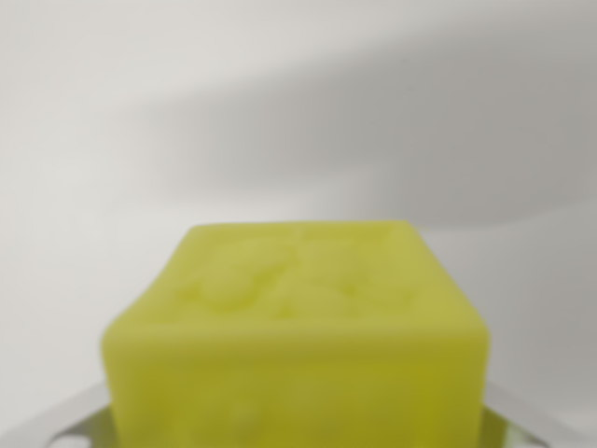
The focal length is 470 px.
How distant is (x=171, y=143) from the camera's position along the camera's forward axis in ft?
0.664

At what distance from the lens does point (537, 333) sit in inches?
9.00

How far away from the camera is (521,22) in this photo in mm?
188

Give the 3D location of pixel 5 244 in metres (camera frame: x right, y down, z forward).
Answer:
(-0.136, 0.008, 0.216)

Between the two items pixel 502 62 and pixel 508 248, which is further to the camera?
pixel 508 248

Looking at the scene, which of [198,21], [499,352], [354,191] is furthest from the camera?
[499,352]

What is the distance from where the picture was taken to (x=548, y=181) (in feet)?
0.679

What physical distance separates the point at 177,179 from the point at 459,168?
0.123m

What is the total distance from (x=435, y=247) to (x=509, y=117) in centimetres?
6.4

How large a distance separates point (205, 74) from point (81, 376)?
0.159 meters

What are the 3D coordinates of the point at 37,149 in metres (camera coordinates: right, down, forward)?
(-0.114, -0.032, 0.203)

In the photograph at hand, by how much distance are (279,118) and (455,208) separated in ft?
0.287

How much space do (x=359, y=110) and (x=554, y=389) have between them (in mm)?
169

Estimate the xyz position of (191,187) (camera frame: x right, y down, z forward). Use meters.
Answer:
(-0.050, -0.017, 0.208)

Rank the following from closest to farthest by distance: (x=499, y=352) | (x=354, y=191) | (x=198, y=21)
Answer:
1. (x=198, y=21)
2. (x=354, y=191)
3. (x=499, y=352)

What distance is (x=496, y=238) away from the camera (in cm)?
21.5

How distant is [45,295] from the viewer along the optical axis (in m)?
0.224

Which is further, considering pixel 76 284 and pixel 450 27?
pixel 76 284

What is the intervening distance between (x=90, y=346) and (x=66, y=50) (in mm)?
135

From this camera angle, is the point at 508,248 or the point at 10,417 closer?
the point at 508,248

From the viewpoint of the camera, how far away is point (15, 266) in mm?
219

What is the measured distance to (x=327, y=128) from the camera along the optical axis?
201 millimetres

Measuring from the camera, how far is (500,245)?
0.709 feet
